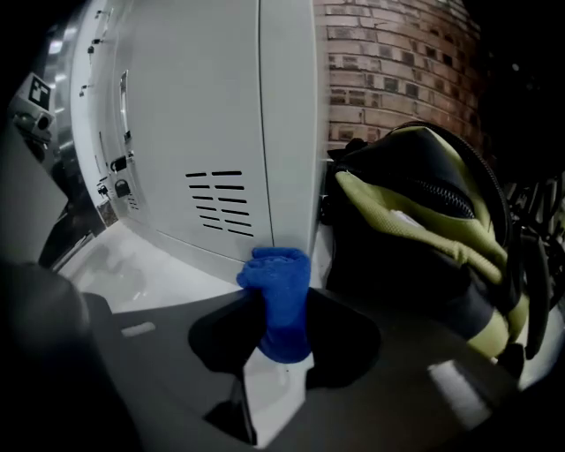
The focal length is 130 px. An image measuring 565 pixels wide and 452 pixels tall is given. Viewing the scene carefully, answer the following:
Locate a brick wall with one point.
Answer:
[397, 61]

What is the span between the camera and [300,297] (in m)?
0.085

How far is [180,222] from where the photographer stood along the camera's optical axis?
0.502 ft

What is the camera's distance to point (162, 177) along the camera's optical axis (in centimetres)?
11.8

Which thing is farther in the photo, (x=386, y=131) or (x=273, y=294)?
(x=386, y=131)

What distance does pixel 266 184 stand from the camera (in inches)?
3.47

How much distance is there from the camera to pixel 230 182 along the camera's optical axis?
0.096 metres

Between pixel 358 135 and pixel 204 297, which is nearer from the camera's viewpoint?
pixel 204 297

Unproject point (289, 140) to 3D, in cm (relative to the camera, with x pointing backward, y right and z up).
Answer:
(-6.9, 0.3, 4.8)

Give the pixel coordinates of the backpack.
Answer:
[423, 229]

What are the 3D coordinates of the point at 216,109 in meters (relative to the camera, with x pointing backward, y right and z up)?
(-0.067, -0.045, 0.076)

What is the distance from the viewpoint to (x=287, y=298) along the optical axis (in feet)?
0.269

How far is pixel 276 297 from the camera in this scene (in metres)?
0.082

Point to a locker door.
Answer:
(193, 106)

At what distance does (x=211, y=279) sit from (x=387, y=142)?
0.300 meters

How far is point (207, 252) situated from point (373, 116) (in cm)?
58.0

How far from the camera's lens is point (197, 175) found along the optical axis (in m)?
0.101

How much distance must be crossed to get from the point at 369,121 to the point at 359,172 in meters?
0.404

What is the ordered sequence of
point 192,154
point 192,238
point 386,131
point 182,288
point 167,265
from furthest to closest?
point 386,131 → point 167,265 → point 182,288 → point 192,238 → point 192,154

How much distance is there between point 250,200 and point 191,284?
205 mm

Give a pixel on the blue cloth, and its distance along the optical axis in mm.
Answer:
(278, 274), 84 mm
